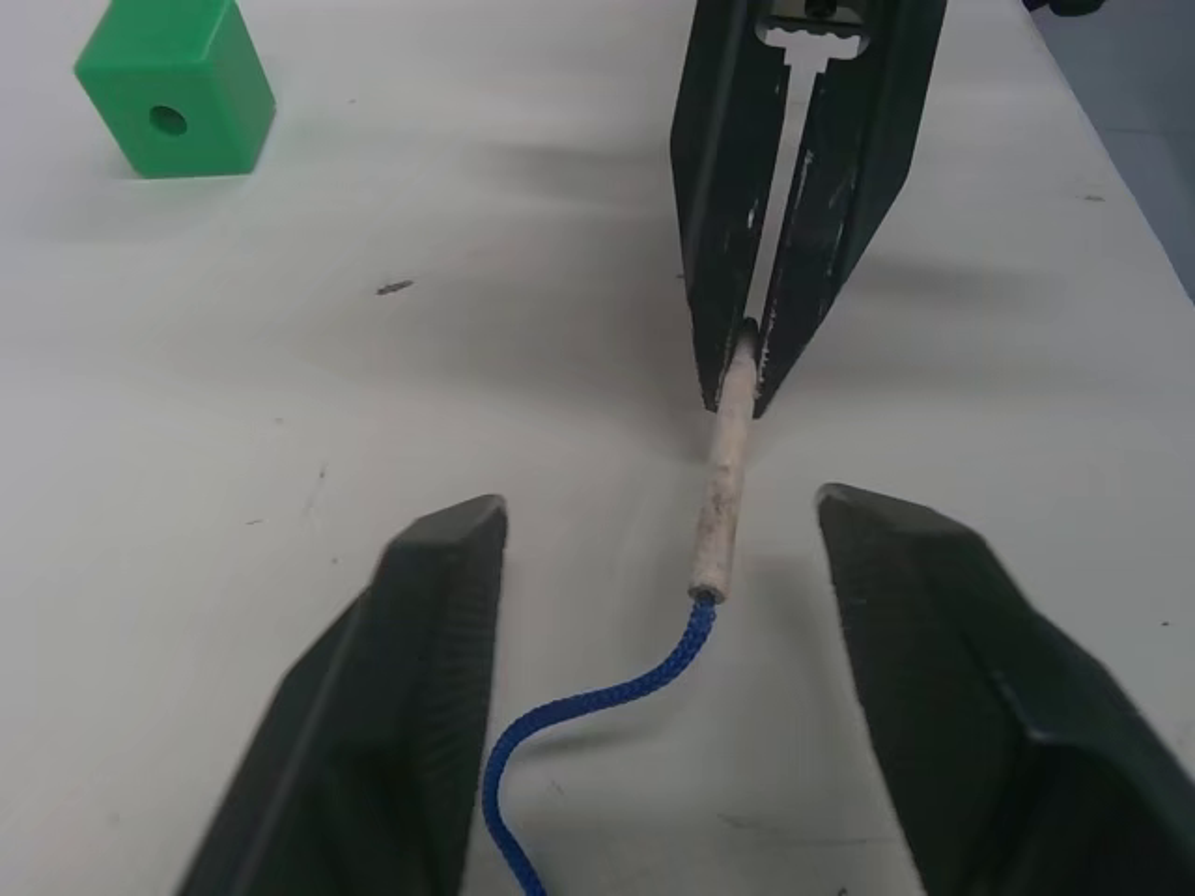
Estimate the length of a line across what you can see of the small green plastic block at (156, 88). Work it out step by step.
Physical span: about 3.9 cm
Endpoints: (84, 88), (269, 88)
Span in the image = 269 - 84 = 185 px
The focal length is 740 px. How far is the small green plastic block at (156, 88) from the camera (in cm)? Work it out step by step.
Distance from the camera = focal length * physical span / span in the image = 740 * 3.9 / 185 = 15.6 cm
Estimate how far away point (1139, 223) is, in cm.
16.0
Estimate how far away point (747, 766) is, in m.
0.097
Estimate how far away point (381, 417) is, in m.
0.131
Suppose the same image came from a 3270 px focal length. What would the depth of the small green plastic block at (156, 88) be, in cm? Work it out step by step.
Distance from the camera = focal length * physical span / span in the image = 3270 * 3.9 / 185 = 68.9 cm
